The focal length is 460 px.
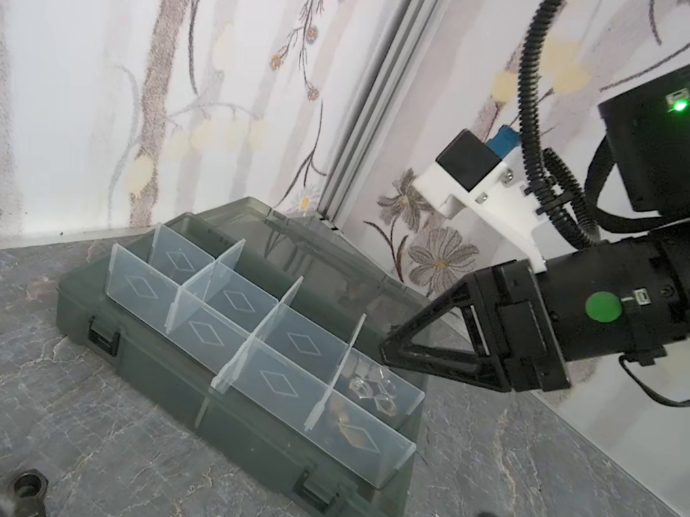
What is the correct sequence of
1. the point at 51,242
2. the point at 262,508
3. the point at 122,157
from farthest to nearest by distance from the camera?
the point at 122,157 > the point at 51,242 > the point at 262,508

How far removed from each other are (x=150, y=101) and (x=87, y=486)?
37.7cm

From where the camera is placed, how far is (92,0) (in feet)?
1.244

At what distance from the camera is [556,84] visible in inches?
26.12

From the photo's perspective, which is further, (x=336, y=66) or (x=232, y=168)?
(x=336, y=66)

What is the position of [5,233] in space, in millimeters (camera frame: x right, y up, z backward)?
(-351, 26, -408)

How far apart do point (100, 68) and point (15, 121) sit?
96 millimetres

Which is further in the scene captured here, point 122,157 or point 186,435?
point 122,157

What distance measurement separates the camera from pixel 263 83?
1.974 ft

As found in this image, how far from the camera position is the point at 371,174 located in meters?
0.819

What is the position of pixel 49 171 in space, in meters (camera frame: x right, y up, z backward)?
(-0.305, 0.086, -0.419)

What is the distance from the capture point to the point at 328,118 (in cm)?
75.2

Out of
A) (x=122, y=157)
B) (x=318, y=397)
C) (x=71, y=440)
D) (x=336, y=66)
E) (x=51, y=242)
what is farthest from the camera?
(x=336, y=66)

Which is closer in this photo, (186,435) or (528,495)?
(186,435)

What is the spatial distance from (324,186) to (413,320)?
0.557 metres

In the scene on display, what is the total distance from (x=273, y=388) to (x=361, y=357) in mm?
86

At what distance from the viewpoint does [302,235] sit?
665 millimetres

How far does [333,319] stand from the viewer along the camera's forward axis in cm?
47.9

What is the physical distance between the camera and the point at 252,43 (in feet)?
1.818

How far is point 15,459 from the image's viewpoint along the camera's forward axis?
0.245 metres

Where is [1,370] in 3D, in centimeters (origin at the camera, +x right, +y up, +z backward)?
(-24.9, -7.7, -28.2)

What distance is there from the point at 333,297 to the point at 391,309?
86 millimetres

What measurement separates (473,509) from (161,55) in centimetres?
50.6
